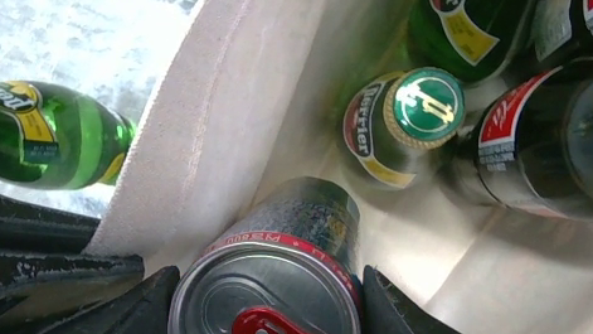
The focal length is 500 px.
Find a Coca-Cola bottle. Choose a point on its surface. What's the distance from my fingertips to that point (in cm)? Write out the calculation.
Where the fingertips would meet: pixel (268, 280), depth ≈ 14.9 cm
Coca-Cola bottle: pixel (581, 145), depth ≈ 15.2 cm
Ahead = object depth - fingertip depth = 15.2 - 14.9 = 0.3 cm
Right of the fingertips ≈ 9.6 cm
Down from the fingertips ≈ -4.1 cm
Straight-line distance = √(ahead² + right² + down²) = √(0.3² + 9.6² + (-4.1)²) = 10.4 cm
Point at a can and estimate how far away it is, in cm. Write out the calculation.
Location: (265, 323)
Opposite edges: (173, 300), (359, 300)
Span in the image = 359 - 173 = 186 px
Actual span ≈ 4.8 cm
Depth = focal length × actual span / span in the image = 500 × 4.8 / 186 = 12.9 cm
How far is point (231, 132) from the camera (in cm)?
16.4
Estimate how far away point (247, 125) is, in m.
0.17
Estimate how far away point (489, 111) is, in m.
0.23
